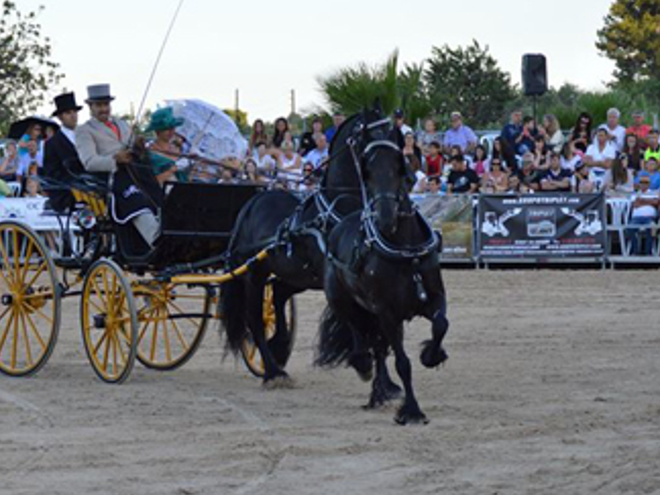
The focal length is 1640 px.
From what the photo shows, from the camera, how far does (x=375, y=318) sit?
1033 centimetres

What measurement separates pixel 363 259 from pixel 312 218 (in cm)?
83

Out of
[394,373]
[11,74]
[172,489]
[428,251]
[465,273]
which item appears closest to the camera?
[172,489]

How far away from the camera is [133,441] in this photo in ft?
29.4

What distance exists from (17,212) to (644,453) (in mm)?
17529

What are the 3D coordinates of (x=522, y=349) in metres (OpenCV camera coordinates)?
(1.57, 0.83, 13.45)

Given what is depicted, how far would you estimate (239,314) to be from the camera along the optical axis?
11484mm

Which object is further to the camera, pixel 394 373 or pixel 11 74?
pixel 11 74

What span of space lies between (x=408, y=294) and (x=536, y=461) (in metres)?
1.94

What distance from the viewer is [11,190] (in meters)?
25.0

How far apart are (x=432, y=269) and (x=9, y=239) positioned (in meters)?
4.16

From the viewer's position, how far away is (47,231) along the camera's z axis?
79.6 ft

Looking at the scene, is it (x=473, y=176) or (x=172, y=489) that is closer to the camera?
(x=172, y=489)

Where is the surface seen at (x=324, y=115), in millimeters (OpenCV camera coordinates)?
(-92, -2337, 28992)

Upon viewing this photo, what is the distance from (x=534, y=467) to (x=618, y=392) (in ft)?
9.29

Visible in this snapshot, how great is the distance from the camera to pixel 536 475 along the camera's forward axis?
7.72 meters

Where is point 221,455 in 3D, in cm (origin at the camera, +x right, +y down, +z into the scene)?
(-57, 108, 849)

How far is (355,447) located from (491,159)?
52.2 ft

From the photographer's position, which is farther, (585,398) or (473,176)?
(473,176)

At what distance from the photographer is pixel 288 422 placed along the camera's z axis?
9.64 m

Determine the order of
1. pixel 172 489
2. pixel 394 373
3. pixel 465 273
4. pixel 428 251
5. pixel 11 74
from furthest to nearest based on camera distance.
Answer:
pixel 11 74, pixel 465 273, pixel 394 373, pixel 428 251, pixel 172 489

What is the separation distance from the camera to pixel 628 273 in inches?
840

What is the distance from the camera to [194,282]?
11.3m
